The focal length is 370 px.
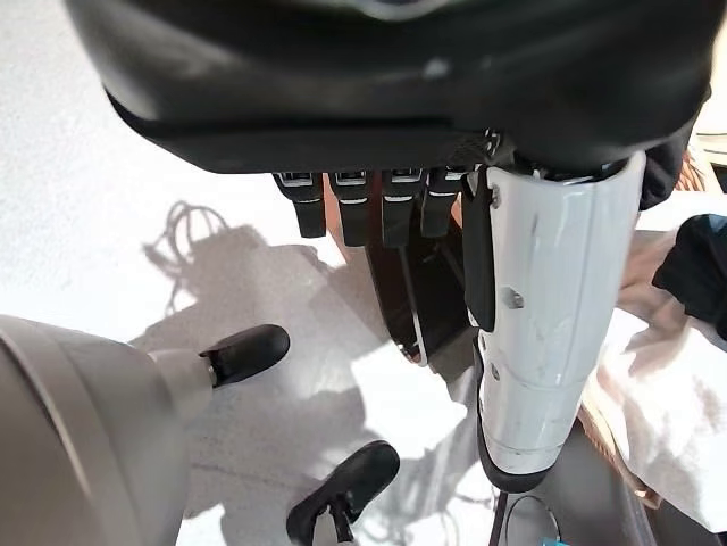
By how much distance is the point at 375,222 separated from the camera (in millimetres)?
404

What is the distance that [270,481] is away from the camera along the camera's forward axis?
48.2cm

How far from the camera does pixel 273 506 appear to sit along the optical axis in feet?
1.57

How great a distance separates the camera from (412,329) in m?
0.52

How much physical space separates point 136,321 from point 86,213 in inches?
5.90

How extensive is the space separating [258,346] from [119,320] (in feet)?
0.56

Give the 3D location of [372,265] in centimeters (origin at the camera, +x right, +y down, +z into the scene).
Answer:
(-0.6, -0.2, 45.2)

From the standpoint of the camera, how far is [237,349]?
0.47m

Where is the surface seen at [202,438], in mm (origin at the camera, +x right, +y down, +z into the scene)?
(-220, 217, 464)

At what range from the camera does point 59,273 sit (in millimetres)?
442

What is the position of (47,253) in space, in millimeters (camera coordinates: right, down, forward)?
(-398, -16, 441)

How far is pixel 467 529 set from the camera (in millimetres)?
562

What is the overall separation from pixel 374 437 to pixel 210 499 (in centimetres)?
22.3

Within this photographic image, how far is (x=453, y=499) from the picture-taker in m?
0.56

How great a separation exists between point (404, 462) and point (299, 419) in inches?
6.81

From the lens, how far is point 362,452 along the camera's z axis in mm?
516

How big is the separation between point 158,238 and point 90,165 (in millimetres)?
123

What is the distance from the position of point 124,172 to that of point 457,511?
26.66 inches
